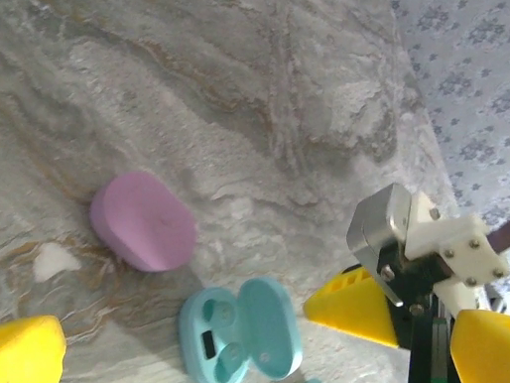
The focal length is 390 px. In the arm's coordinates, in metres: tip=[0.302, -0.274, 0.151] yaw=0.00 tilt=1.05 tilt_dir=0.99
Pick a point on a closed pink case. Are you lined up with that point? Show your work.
Closed pink case: at (143, 221)
Where the gripper would land if it went straight down: (60, 333)
Offset right in the picture ≈ 0.023 m
Offset up in the picture ≈ 0.055 m
Picture right, in the arm's axes = (cos(yaw), sin(yaw)) = (cos(0.00), sin(0.00)) = (1.000, 0.000)
Picture up, in the arm's axes = (-sin(yaw), cos(yaw)) = (0.000, 1.000)
Move = offset right * picture right + offset up * picture up = 0.023 * (1.000, 0.000) + 0.055 * (0.000, 1.000) = (0.023, 0.055) m
Goal = tip + move = (0.302, -0.274) + (0.023, 0.055) = (0.325, -0.219) m
Distance to move = sqrt(0.023^2 + 0.055^2) = 0.060 m
Lined up (within 0.02 m)? 0.060 >= 0.02, so no
